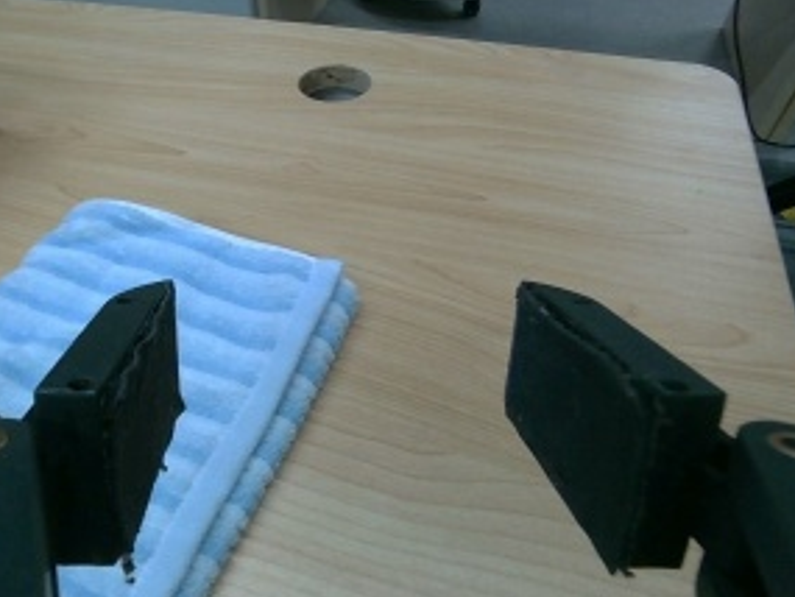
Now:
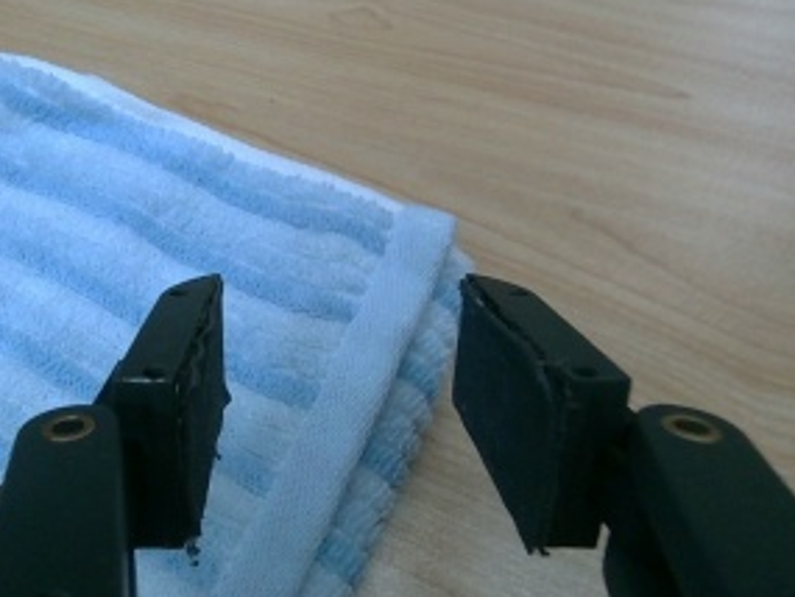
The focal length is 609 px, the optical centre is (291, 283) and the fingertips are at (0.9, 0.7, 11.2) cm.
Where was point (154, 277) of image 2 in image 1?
[195, 305]
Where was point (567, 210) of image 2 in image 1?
[413, 260]
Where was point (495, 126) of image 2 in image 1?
[376, 221]
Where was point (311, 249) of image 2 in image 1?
[271, 282]
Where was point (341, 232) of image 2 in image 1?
[286, 272]
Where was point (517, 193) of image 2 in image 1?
[386, 254]
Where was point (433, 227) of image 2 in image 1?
[332, 266]
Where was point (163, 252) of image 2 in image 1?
[198, 290]
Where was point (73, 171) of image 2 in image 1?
[149, 255]
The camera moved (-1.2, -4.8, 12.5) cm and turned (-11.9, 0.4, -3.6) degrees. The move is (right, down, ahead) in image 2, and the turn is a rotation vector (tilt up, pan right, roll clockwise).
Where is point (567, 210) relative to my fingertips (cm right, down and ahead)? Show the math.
Same point in image 1: (413, 260)
Lens distortion: small
With the camera's turn undone = (413, 260) rotated by (11.9, -0.4, 3.6) degrees = (417, 139)
Parallax in x = 417 - 567 = -150 px
Pixels from centre = 417 - 291 = 126 px
Depth = (focal length * move right - pixels from centre * move ahead) / parallax = (609 * (-1.2) - 126 * 12.5) / (-150) = (-730.8 - 1575) / (-150) = -2305.8 / (-150) = 15.4 cm
Right of the camera = (x - centre x) * depth / focal length = (567 - 291) * 15.4 / 609 = 7.0 cm
Down from the camera = (y - centre y) * depth / focal length = (210 - 283) * 15.4 / 609 = -1.8 cm
From the fingertips = (right, down, depth) - fingertips = (7.0, -1.8, 15.4) - (0.9, 0.7, 11.2) = (6.1, -2.5, 4.2) cm
Between the fingers? no
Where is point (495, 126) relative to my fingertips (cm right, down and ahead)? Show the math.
Same point in image 1: (376, 221)
Lens distortion: small
With the camera's turn undone = (376, 221) rotated by (11.9, -0.4, 3.6) degrees = (383, 94)
Parallax in x = 383 - 495 = -112 px
Pixels from centre = 383 - 291 = 92 px
Depth = (focal length * move right - pixels from centre * move ahead) / parallax = (609 * (-1.2) - 92 * 12.5) / (-112) = (-730.8 - 1150) / (-112) = -1880.8 / (-112) = 16.8 cm
Right of the camera = (x - centre x) * depth / focal length = (495 - 291) * 16.8 / 609 = 5.6 cm
Down from the camera = (y - centre y) * depth / focal length = (126 - 283) * 16.8 / 609 = -4.3 cm
From the fingertips = (right, down, depth) - fingertips = (5.6, -4.3, 16.8) - (0.9, 0.7, 11.2) = (4.7, -5.0, 5.6) cm
Between the fingers? no
